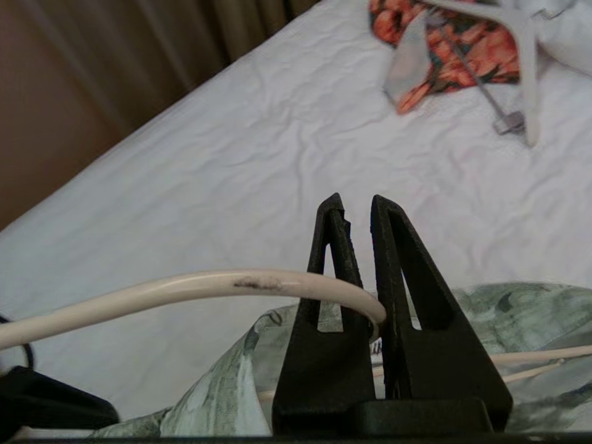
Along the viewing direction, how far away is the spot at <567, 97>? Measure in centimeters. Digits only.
67.3
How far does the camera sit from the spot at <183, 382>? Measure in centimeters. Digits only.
56.4
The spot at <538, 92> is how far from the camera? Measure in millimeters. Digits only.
694
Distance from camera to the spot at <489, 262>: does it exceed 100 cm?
No
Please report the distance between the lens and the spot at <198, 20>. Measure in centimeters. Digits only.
161.9
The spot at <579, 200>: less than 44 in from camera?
Yes
